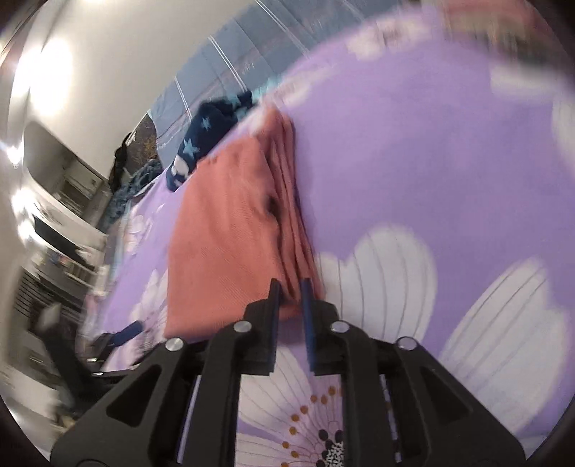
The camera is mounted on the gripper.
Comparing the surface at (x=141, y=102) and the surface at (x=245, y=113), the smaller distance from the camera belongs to the surface at (x=245, y=113).
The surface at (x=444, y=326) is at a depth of 7.9 cm.
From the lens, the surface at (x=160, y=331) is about 22.7 cm away.
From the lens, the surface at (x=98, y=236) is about 225.0 cm away.
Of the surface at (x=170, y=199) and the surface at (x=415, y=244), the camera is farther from the surface at (x=170, y=199).
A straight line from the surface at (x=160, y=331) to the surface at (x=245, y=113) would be 48.9 cm long.
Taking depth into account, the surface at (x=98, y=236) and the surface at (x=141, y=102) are 227.0 cm apart.
